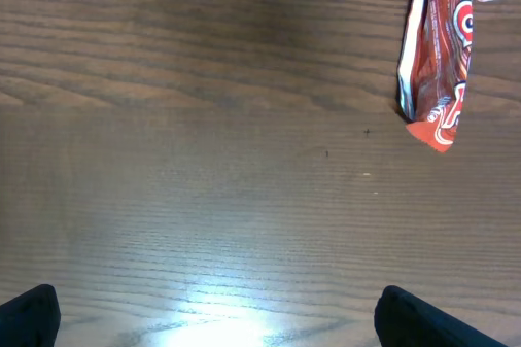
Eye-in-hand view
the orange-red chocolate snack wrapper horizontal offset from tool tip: Right: 18 centimeters.
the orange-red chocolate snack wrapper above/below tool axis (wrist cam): Up: 4 centimeters.
